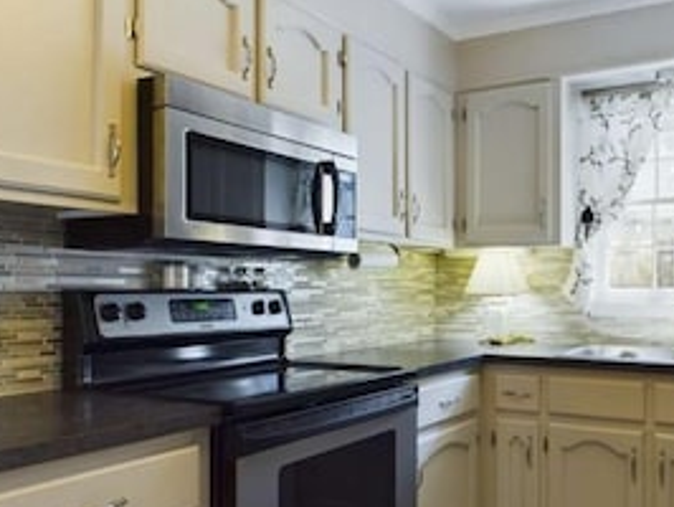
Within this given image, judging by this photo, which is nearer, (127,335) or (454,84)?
(127,335)

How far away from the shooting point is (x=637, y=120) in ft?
9.40

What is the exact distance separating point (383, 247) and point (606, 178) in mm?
1073

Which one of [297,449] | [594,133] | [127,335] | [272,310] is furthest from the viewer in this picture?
[594,133]

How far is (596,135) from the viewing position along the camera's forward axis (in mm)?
2970

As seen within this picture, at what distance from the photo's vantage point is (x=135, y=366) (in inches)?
81.0

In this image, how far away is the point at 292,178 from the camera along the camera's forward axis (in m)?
2.16

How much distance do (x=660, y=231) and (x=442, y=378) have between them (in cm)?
127

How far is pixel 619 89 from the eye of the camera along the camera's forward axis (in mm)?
2945

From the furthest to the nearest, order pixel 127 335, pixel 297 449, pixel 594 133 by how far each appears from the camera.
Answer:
1. pixel 594 133
2. pixel 127 335
3. pixel 297 449

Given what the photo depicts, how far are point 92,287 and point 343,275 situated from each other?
1072mm

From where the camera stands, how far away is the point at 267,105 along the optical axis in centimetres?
218

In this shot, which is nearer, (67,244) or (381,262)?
(67,244)

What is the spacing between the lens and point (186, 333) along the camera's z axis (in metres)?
2.18

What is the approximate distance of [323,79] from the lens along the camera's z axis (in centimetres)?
243

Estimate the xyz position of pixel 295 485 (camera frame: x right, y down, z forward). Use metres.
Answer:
(-0.09, 0.58, 1.73)

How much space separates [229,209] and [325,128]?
0.50 metres

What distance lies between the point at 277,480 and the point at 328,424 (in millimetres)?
199

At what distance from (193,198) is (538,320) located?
1.86 metres

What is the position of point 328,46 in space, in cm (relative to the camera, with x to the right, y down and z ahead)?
(0, -72, 245)

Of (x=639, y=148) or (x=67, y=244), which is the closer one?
(x=67, y=244)

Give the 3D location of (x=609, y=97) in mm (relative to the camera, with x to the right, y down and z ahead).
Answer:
(1275, -735, 2963)

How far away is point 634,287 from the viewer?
2880mm
